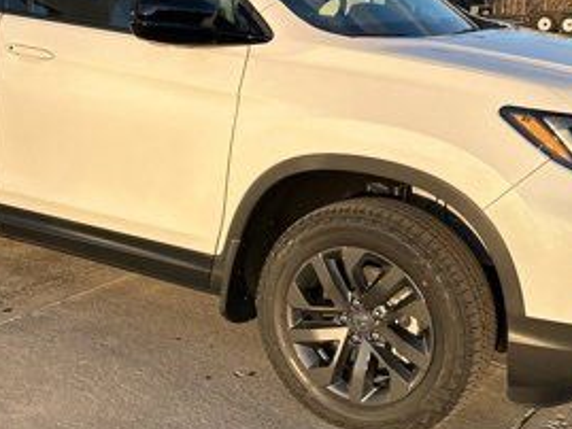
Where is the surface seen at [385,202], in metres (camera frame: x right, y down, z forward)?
(0.34, -0.04, 3.35)

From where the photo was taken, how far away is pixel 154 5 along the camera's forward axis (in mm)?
3374

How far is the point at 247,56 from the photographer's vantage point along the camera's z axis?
136 inches

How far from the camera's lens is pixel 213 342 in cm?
418

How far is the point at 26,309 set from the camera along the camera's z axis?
4419 millimetres

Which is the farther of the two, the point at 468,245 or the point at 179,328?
the point at 179,328

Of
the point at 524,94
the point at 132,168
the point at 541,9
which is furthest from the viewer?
the point at 541,9

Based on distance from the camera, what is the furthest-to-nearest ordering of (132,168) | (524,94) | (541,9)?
(541,9) → (132,168) → (524,94)

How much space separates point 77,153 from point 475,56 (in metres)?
1.56

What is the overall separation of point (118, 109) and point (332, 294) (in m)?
1.07

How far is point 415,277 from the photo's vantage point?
3.23m

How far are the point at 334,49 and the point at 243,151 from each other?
48 centimetres

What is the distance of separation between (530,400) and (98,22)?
83.1 inches

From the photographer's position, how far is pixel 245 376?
3870mm

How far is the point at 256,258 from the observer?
12.2ft

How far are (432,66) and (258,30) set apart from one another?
2.13 feet

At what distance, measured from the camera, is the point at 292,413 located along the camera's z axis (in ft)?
11.8

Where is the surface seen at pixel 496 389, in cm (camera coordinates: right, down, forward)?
(82, 69, 395)

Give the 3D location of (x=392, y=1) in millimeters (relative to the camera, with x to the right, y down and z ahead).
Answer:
(457, -923, 4207)

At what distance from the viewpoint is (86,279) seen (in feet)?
16.0

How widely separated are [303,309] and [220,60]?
0.93 m

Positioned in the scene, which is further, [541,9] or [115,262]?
[541,9]
